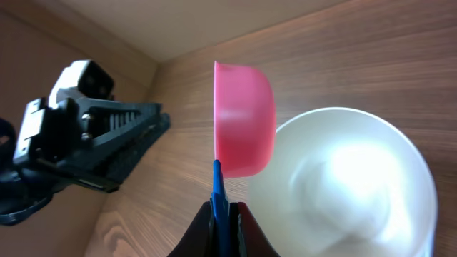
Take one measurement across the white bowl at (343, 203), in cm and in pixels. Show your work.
Physical size ~ 16.6 cm
Edges: (248, 182), (433, 182)
Size in pixels = 433 - 248 = 185 px
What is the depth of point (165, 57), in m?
0.847
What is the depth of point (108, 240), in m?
0.686
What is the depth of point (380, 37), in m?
0.337
